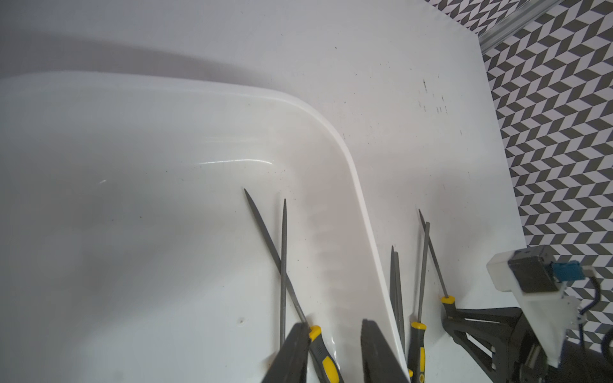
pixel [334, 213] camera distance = 0.174 meters
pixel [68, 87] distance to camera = 0.083 meters
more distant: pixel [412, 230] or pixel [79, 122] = pixel [412, 230]
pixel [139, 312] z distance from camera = 0.127 meters
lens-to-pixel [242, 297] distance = 0.161 meters
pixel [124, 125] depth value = 0.108 meters
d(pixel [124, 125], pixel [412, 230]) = 0.302 meters
